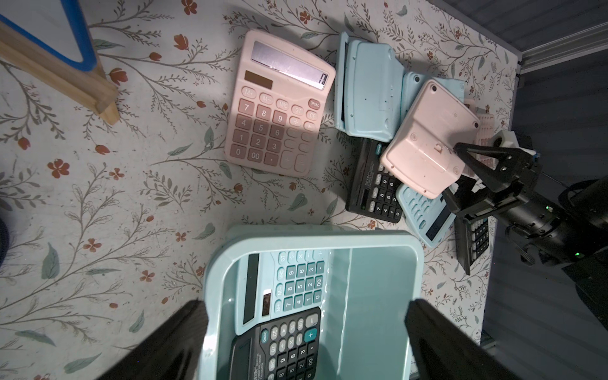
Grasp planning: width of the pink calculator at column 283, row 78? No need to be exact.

roughly 12 cm

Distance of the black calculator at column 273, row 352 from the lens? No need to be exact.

roughly 29 cm

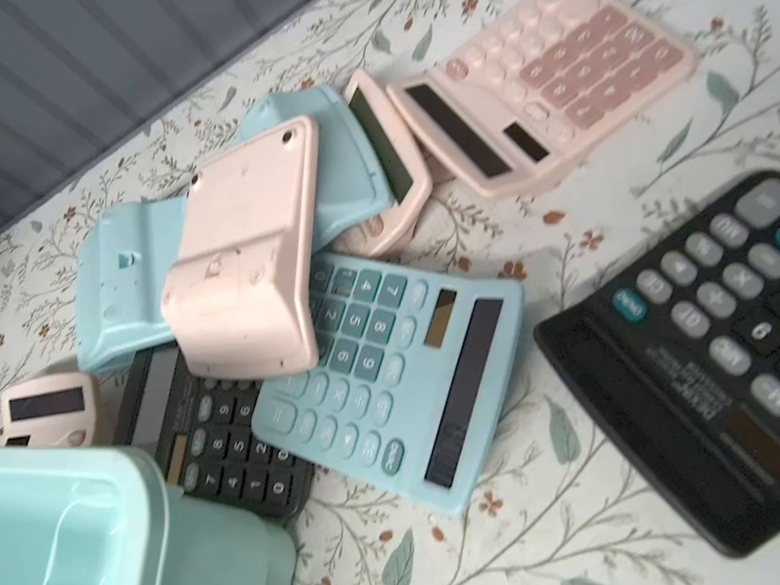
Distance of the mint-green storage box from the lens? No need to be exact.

roughly 35 cm

